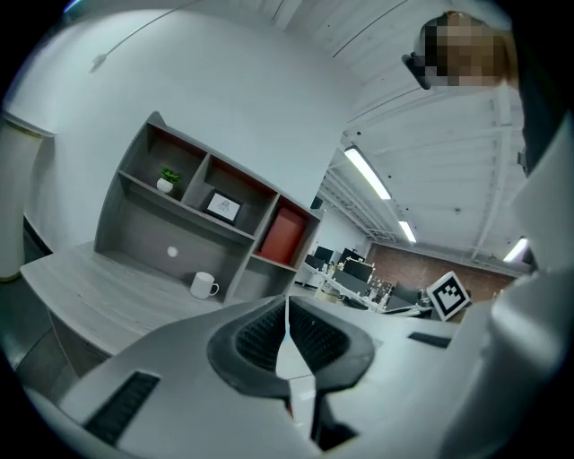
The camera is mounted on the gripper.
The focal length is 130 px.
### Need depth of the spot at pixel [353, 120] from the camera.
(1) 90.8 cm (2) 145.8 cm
(2)

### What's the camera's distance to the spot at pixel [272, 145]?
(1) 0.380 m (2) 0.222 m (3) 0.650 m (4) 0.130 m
(3)

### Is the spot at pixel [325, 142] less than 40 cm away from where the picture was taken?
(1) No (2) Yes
(1)

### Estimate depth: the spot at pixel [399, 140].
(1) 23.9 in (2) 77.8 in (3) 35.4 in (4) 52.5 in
(4)

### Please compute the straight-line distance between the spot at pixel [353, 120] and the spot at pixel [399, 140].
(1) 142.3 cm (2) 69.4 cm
(2)

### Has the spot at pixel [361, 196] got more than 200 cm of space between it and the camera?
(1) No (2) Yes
(2)

